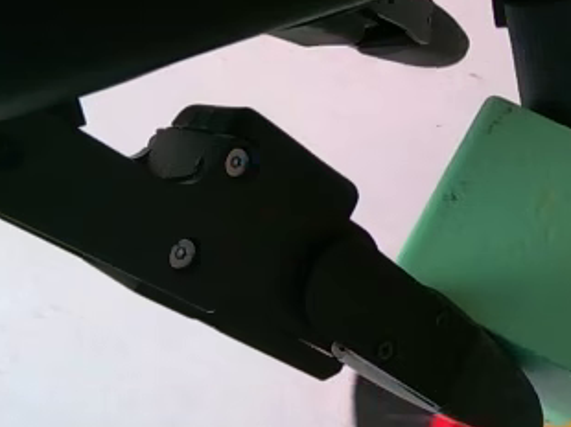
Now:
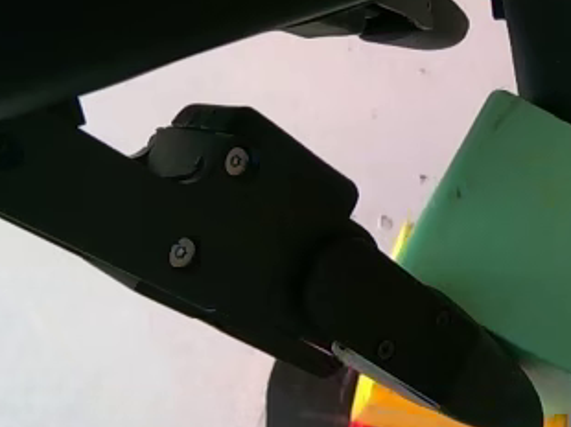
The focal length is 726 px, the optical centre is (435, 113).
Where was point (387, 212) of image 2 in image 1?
hidden
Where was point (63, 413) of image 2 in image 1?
[164, 426]
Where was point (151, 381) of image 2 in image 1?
[242, 392]
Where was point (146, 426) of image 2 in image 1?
out of view
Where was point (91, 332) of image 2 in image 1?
[182, 349]
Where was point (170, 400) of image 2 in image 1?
[261, 408]
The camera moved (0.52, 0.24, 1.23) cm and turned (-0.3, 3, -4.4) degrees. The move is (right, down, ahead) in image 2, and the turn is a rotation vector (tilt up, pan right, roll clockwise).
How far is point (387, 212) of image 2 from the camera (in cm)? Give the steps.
Match in image 1: hidden, so can't triangulate
Estimated depth ≈ 27.5 cm
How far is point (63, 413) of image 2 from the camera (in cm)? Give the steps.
Match in image 1: (164, 426)
Lens distortion: small
Corrected for the turn = (164, 426) rotated by (0.3, -3, 4.4) degrees = (97, 405)
Disparity in x = 97 - 63 = 34 px
Pixels from centre = 97 - 435 = -338 px
Depth = (focal length * move right - pixels from centre * move ahead) / disparity = (726 * 0.52 - (-338) * 1.23) / 34 = (377.52 - (-415.74)) / 34 = 793.26 / 34 = 23.3 cm
